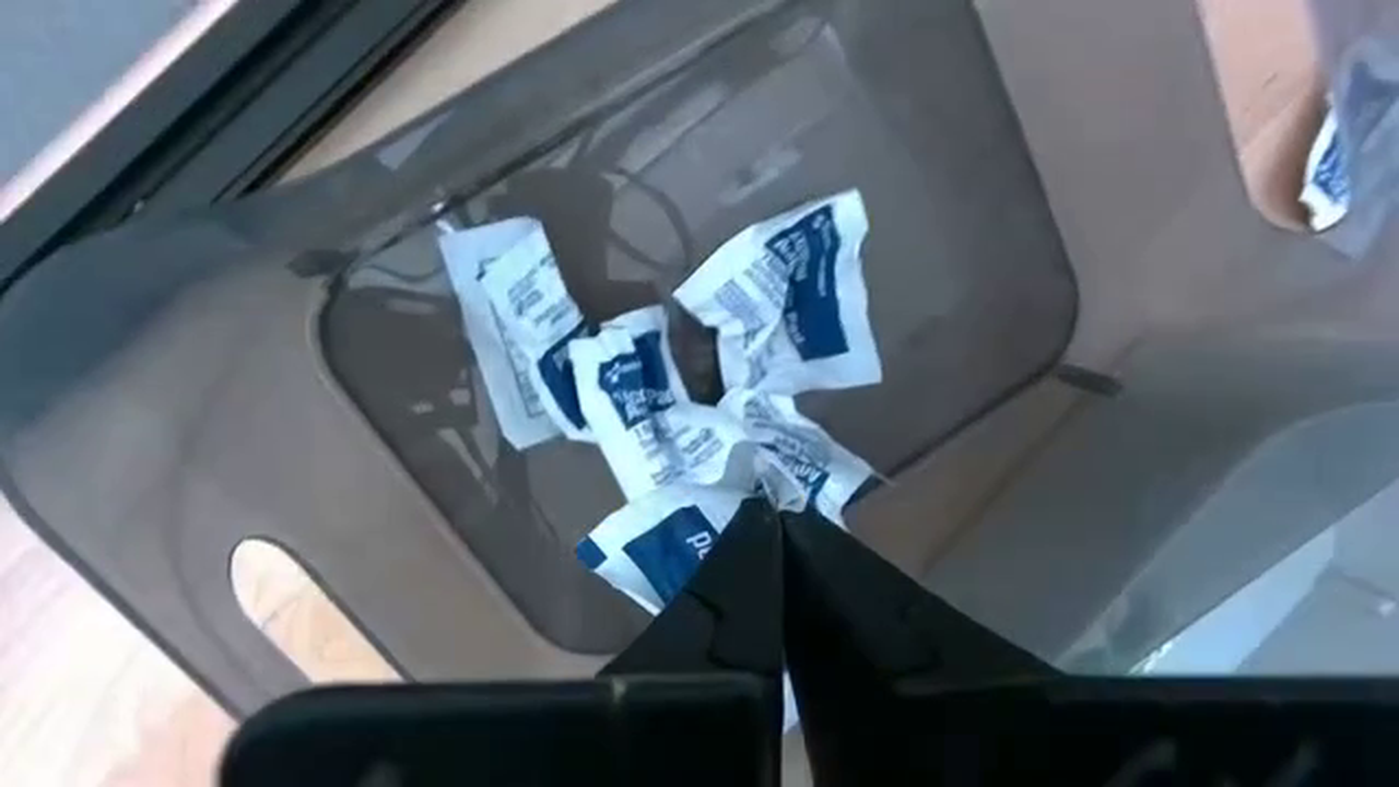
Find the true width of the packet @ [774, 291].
roughly 42 millimetres
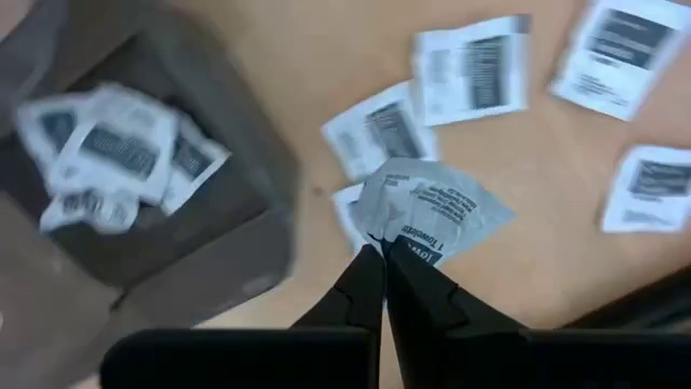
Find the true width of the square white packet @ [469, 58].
roughly 58 millimetres
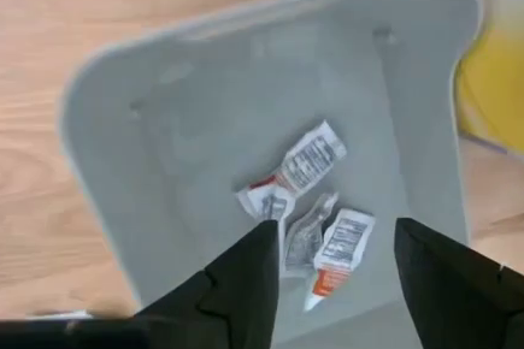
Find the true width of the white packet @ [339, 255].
roughly 24 millimetres
